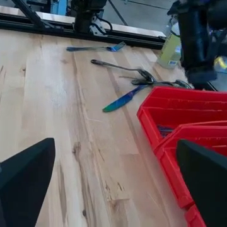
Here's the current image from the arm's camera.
Approach-axis distance from fingertips to the teal knife seen at (122,99), please.
=> Roughly 38.1 cm.
Find the left/right offset of the teal knife seen at (122,99) relative to the tips of the gripper.
=> Right: 4.8 cm.
